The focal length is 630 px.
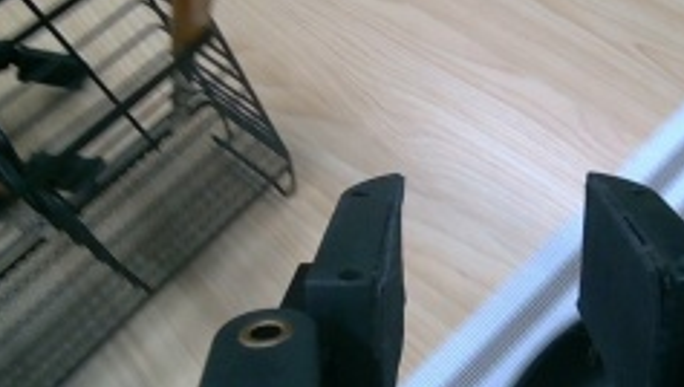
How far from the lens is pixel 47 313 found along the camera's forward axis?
36.9cm

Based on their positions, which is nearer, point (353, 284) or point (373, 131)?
point (353, 284)

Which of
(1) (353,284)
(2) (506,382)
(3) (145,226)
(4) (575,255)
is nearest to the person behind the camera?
(1) (353,284)

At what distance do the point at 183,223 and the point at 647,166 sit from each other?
264 millimetres

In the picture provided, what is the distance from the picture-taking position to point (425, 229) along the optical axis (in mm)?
334

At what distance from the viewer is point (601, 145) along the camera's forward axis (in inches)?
13.01

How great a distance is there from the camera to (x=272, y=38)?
1.466 ft

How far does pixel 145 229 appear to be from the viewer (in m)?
0.386

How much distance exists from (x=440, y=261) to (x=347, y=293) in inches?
9.99

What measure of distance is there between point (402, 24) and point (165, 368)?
0.839ft

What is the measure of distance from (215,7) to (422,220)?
0.824 feet

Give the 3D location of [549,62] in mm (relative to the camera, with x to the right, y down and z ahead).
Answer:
(129, -81, 372)

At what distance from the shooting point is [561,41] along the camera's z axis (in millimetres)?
378

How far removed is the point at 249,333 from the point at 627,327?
0.048m

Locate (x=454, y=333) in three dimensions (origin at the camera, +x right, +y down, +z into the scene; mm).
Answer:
(55, 68, 299)

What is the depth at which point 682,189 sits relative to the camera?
303mm

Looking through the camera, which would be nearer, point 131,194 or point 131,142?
point 131,194

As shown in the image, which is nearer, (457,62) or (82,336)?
(82,336)

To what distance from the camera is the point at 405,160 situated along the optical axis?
36.1 centimetres

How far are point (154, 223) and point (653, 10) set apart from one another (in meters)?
0.334

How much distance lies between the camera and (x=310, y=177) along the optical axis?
0.373 meters

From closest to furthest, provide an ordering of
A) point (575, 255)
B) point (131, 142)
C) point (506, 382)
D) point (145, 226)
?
point (506, 382) → point (575, 255) → point (145, 226) → point (131, 142)

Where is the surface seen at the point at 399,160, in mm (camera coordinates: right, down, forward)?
(34, -19, 363)
